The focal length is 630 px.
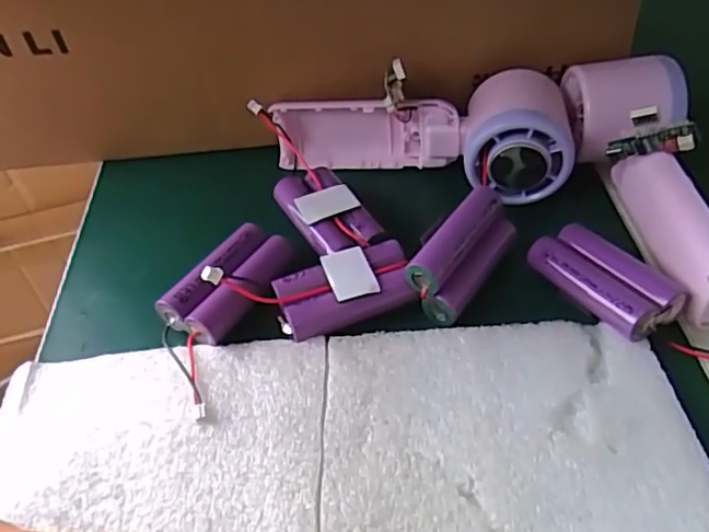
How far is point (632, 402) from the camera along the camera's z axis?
0.838ft

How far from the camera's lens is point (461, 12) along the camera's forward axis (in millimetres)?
344

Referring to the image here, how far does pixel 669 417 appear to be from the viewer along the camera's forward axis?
25.1 centimetres

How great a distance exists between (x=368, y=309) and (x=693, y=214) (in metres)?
0.15

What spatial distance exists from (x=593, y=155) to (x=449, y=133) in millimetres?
84

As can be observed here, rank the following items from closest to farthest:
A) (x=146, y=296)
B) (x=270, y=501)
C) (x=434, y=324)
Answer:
(x=270, y=501), (x=434, y=324), (x=146, y=296)

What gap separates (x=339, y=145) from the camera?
0.38 metres

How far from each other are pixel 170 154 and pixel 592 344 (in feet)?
0.89

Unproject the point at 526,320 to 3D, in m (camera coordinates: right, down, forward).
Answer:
(0.079, 0.025, 0.290)

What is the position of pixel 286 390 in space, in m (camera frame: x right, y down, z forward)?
(-0.029, 0.052, 0.265)

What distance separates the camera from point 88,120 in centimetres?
37.4

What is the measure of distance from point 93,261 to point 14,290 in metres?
0.36

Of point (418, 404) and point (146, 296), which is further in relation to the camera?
point (146, 296)

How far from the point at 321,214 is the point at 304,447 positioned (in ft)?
0.42

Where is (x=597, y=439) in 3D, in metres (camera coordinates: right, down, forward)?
(0.094, 0.067, 0.243)

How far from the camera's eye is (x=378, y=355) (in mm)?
277

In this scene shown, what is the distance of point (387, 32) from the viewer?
0.36 m

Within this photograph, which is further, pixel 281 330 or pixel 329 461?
pixel 281 330

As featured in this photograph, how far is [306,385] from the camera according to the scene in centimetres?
26.5

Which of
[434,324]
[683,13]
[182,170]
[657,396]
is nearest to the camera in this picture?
[657,396]

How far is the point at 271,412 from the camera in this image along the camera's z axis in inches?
10.15

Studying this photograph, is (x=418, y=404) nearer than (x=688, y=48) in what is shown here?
Yes

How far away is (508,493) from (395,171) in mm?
204
